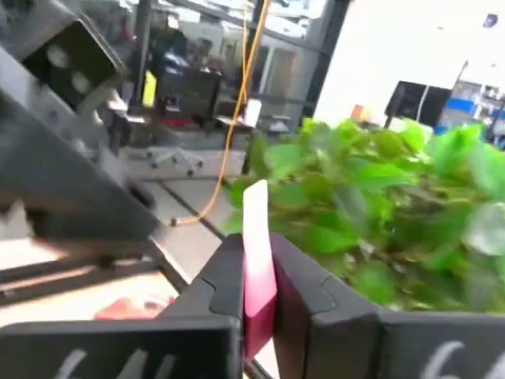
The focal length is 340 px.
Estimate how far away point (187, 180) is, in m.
3.834
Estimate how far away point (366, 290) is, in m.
0.224
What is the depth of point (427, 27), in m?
3.750
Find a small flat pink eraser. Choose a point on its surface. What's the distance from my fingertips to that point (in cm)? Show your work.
Where the fingertips would meet: at (256, 247), depth ≈ 10.9 cm
Small flat pink eraser: at (257, 262), depth ≈ 8.7 cm
Ahead = object depth - fingertip depth = 8.7 - 10.9 = -2.2 cm
Right of the fingertips ≈ -0.2 cm
Down from the fingertips ≈ 0.0 cm
Total distance = √(ahead² + right² + down²) = √((-2.2)² + (-0.2)² + 0.0²) = 2.2 cm
